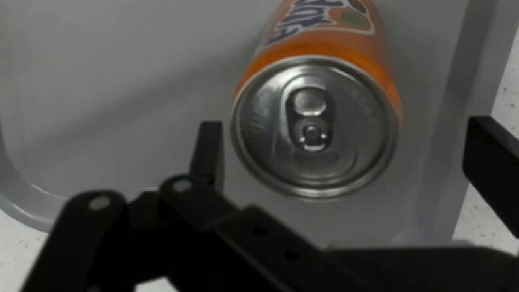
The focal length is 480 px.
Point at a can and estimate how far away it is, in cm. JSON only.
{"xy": [316, 116], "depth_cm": 15.0}
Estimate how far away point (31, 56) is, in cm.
28.6
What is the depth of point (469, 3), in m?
0.23
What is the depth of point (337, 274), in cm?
7.7
